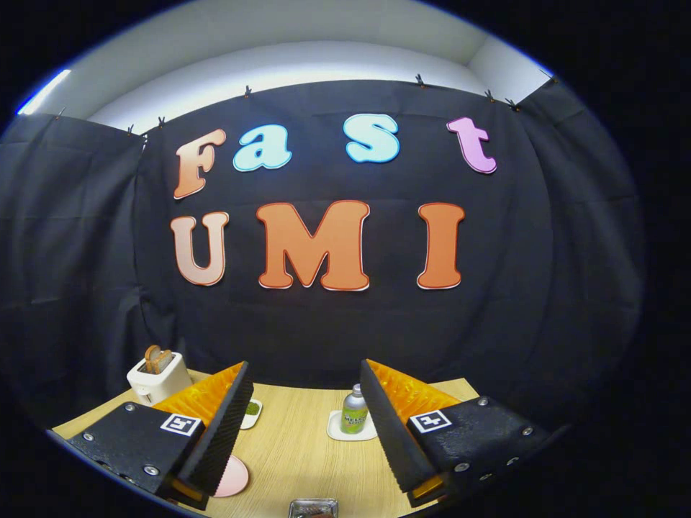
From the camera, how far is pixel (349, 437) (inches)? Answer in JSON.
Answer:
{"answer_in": 15.6}
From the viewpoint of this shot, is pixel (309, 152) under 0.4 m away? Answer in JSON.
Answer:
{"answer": false}
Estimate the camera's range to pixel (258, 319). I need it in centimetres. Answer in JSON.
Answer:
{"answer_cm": 76.4}
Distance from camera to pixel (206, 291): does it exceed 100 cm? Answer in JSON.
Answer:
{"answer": false}
